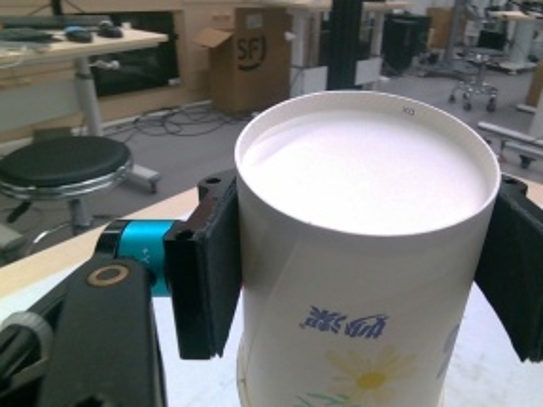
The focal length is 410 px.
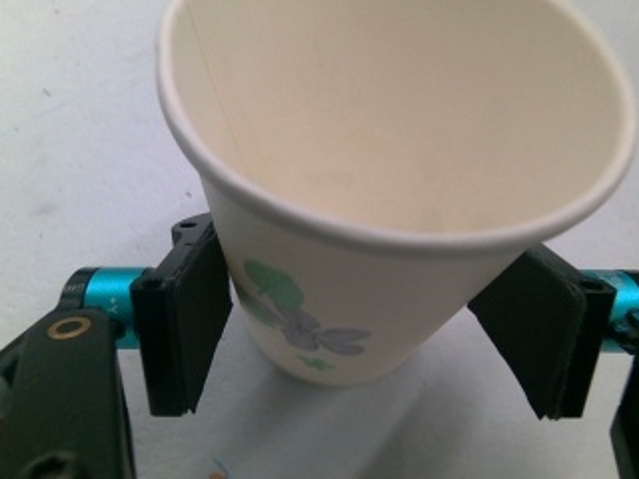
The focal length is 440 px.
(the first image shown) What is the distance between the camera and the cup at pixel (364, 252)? Somewhere near 7.1 centimeters.
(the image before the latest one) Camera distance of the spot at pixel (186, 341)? The camera is 8.5 centimeters from the spot at pixel (186, 341).
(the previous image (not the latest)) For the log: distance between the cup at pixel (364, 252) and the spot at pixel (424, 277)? It comes to 1.4 centimeters.
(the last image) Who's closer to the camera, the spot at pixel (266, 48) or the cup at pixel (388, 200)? The spot at pixel (266, 48), it seems.
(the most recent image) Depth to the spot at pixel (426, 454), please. About 10.7 centimeters from the camera.
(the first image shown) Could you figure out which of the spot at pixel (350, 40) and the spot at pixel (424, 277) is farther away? The farther one is the spot at pixel (350, 40).
